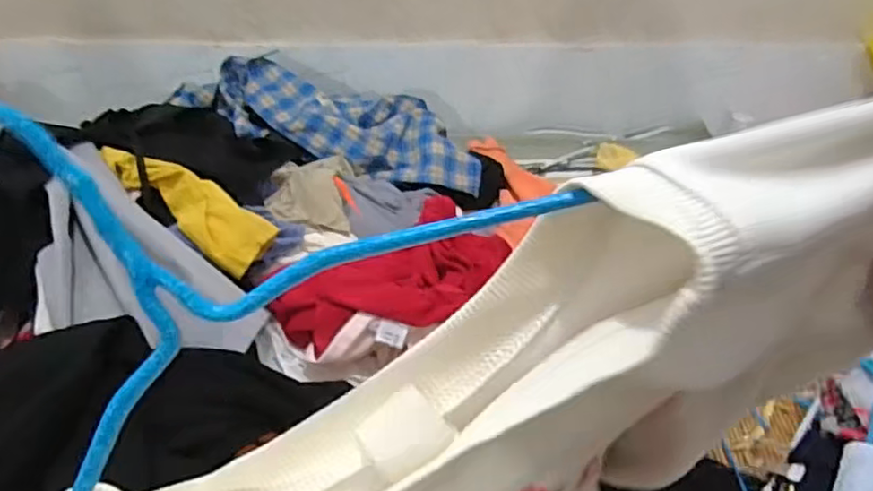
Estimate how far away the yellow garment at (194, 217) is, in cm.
73.7
